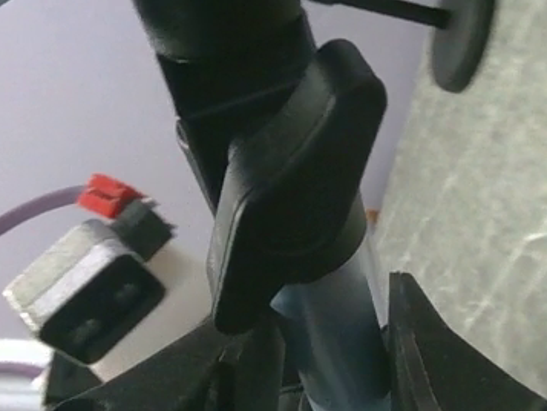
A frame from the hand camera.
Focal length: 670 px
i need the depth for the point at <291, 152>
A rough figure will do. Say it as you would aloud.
ten centimetres

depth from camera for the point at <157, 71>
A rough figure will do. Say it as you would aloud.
seventy-three centimetres

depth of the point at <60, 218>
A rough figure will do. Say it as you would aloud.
eighty-one centimetres

